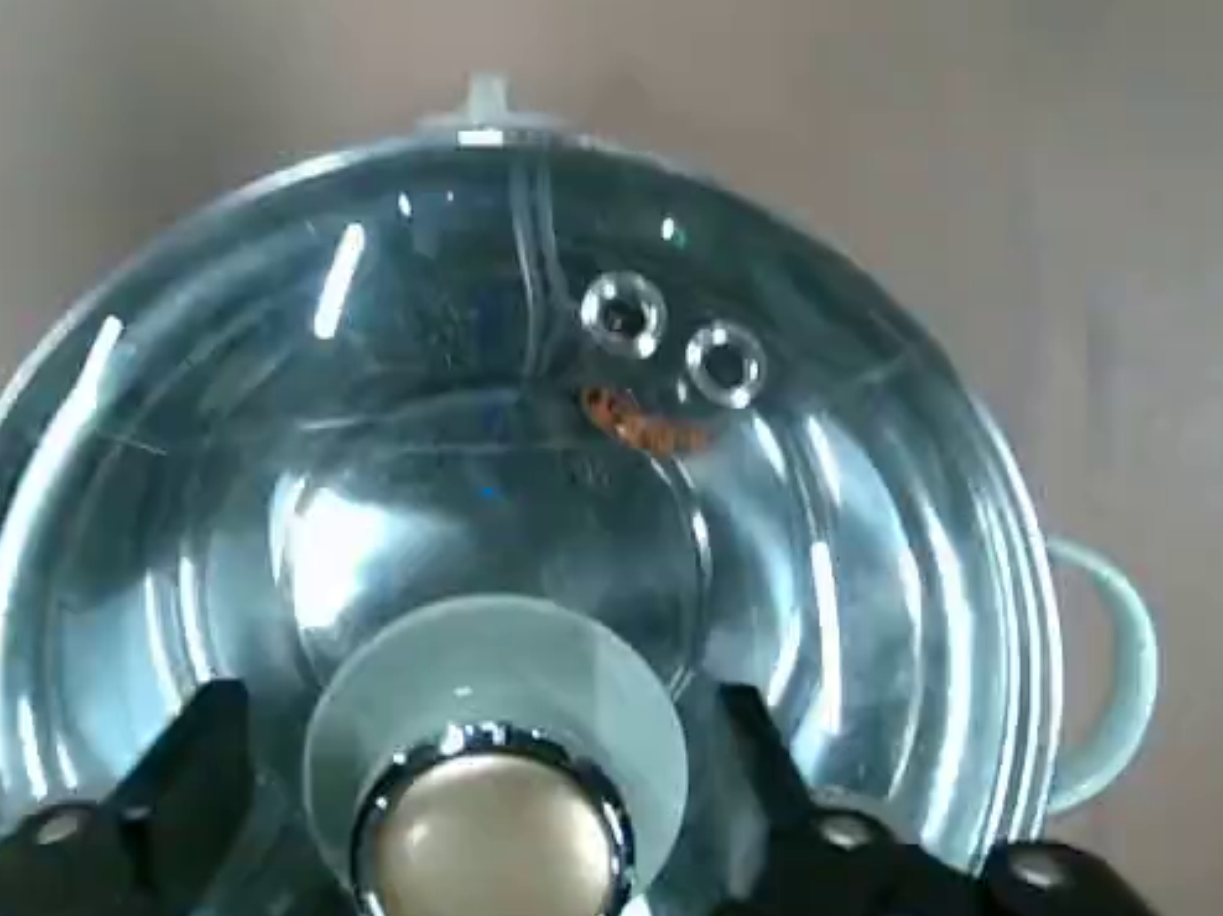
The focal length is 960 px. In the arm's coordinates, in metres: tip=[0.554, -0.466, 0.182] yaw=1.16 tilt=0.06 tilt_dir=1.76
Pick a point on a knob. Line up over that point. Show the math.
Knob: pixel (496, 860)
Where the gripper would land: (485, 713)
Offset right in the picture: about 0.002 m
Offset up in the picture: about -0.019 m
Picture right, in the arm's axes = (cos(yaw), sin(yaw)) = (cos(1.16), sin(1.16)) = (0.399, 0.917)
Picture up, in the arm's axes = (-sin(yaw), cos(yaw)) = (-0.917, 0.399)
Move = offset right * picture right + offset up * picture up = 0.002 * (0.399, 0.917) + (-0.019) * (-0.917, 0.399) = (0.018, -0.006) m
Goal = tip + move = (0.554, -0.466) + (0.018, -0.006) = (0.572, -0.472) m
Length of the move = sqrt(0.018^2 + (-0.006)^2) = 0.019 m
Lined up to begin with (within 0.02 m)? 0.019 < 0.02, so yes
